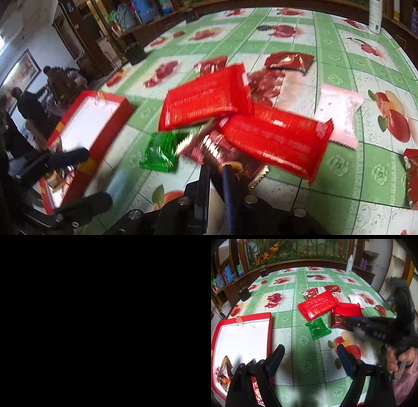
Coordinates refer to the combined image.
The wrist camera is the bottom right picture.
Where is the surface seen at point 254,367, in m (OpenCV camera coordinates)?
(-0.059, 0.046, 0.059)

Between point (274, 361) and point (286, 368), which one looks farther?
point (286, 368)

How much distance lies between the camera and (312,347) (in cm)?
16.3

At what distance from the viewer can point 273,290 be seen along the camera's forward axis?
11.94 inches

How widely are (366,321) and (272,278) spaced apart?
0.528 m

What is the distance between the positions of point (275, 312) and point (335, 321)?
0.566ft

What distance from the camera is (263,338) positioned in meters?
0.166

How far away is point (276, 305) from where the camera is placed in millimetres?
244

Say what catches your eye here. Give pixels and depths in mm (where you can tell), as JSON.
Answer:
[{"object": "green packet", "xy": [318, 328], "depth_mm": 177}, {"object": "red box", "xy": [269, 326], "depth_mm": 167}, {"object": "white bottle", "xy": [349, 264], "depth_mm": 440}, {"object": "pink-white packet", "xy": [355, 300], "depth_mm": 247}, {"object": "black cup", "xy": [244, 294]}]

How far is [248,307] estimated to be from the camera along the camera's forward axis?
0.240 m

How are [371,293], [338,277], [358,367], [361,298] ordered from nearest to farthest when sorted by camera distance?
[358,367]
[361,298]
[371,293]
[338,277]

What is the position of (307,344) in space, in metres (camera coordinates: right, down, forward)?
(-0.007, 0.045, 0.167)

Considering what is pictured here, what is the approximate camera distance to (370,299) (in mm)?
292

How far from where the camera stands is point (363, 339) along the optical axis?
174 mm

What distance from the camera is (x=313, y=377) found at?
0.126 metres

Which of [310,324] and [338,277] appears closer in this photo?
[310,324]

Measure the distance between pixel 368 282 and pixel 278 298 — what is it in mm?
1724

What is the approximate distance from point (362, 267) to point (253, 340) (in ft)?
5.541
